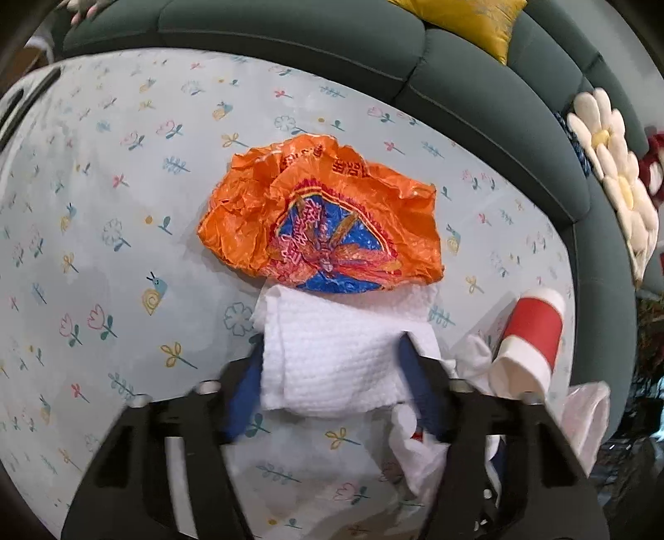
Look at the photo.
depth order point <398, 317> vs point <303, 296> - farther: point <398, 317>
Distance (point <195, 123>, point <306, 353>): 6.6 inches
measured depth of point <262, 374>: 3.7 inches
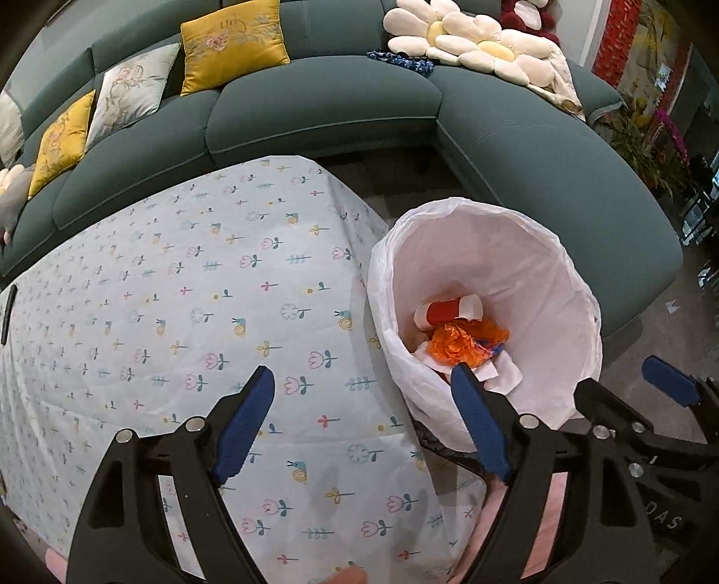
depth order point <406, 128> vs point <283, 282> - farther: point <406, 128>
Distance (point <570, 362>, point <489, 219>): 7.5 inches
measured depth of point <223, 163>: 26.0 inches
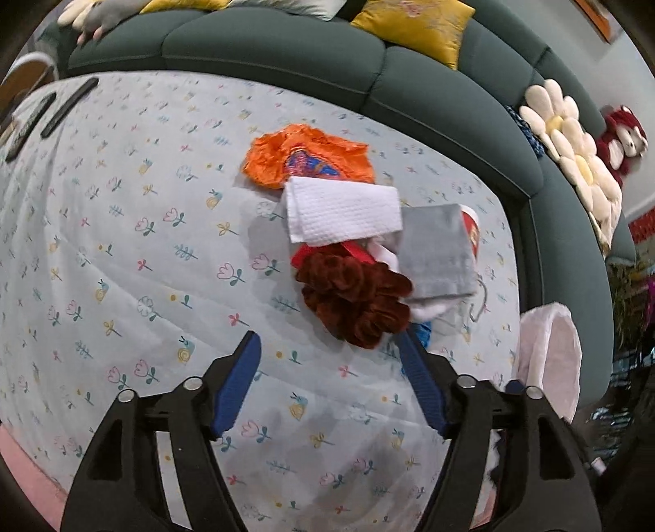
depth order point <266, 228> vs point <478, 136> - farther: point <478, 136>
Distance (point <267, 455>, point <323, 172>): 10.5 inches
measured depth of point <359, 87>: 22.3 inches
